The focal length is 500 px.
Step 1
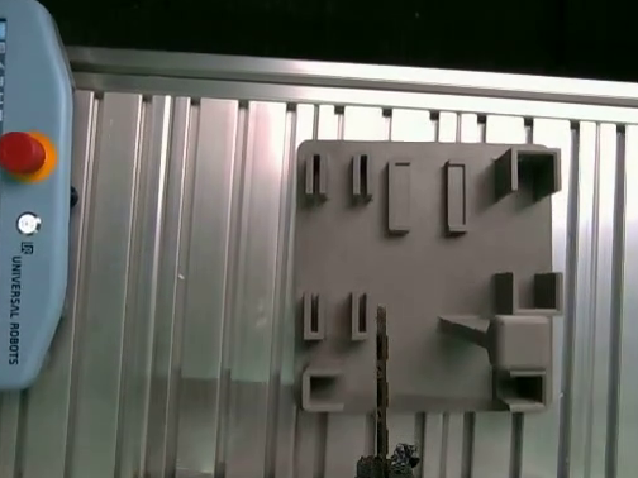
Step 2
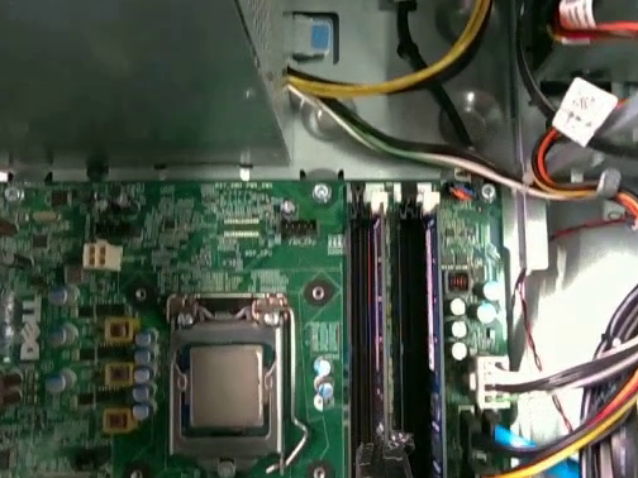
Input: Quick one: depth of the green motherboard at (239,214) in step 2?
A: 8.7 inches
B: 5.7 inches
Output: A
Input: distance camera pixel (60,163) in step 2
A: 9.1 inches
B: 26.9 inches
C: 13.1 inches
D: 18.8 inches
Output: A
